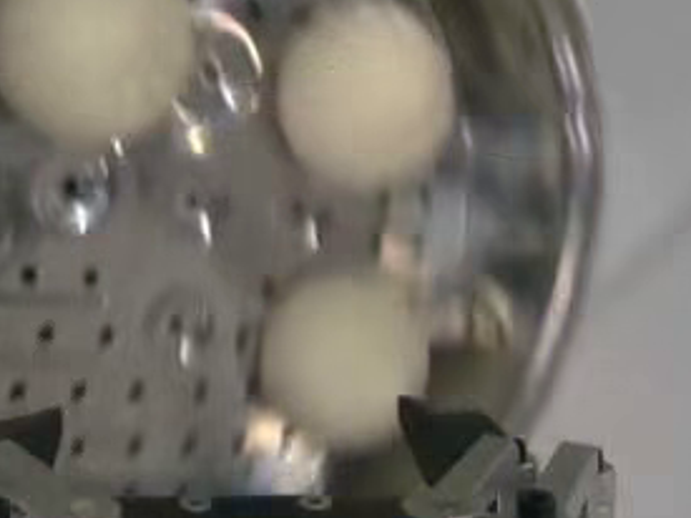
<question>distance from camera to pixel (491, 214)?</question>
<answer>0.390 m</answer>
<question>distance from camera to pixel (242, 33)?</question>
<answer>0.331 m</answer>
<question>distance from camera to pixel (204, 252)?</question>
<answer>0.336 m</answer>
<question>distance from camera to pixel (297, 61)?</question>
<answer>0.333 m</answer>
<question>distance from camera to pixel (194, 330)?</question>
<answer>0.340 m</answer>
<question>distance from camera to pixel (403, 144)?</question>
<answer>0.336 m</answer>
